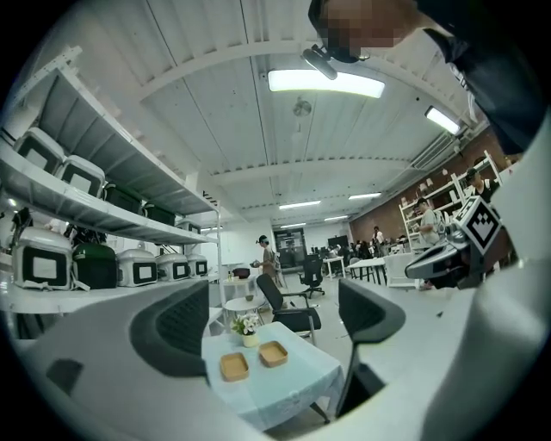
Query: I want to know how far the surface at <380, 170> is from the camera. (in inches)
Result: 102.4
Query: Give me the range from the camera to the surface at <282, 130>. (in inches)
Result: 66.7
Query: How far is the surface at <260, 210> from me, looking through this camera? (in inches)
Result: 177.6
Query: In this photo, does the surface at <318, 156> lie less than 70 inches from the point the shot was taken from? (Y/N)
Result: N.
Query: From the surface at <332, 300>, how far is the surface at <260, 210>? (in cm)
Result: 344.0
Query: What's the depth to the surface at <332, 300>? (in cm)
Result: 243.9
